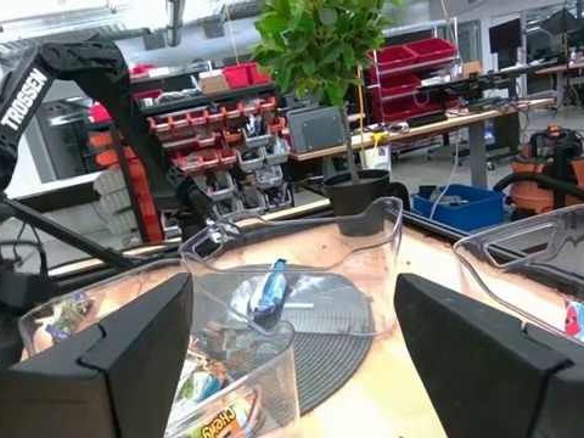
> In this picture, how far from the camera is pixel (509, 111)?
292.2cm
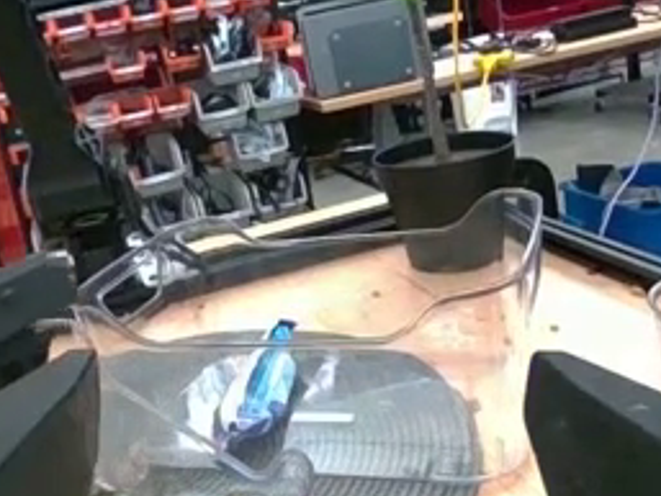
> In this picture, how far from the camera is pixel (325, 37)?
243.1cm
